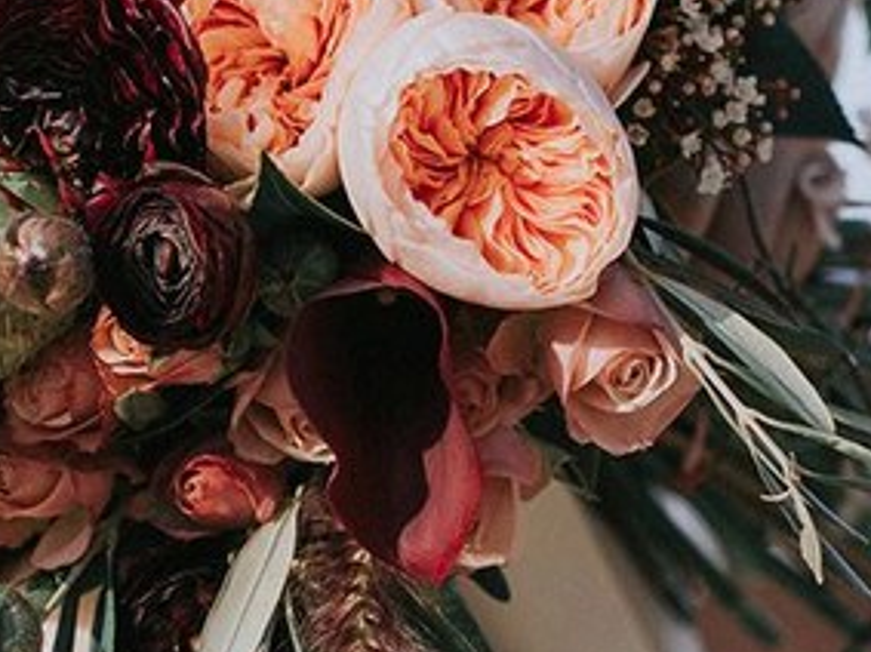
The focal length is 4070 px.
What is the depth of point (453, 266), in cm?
89.3
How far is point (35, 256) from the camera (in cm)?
89.1
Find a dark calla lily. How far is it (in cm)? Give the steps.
Location: (389, 419)
Edges: (349, 275), (435, 579)
Span in the image = √((435 − 349)² + (579 − 275)²) = 316 px
Real span ≈ 7.1 cm
Distance from the camera = focal length × real span ÷ span in the image = 4070 × 7.1 ÷ 316 = 91.4 cm
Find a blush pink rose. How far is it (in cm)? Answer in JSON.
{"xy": [278, 13], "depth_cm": 92.1}
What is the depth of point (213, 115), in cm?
92.8
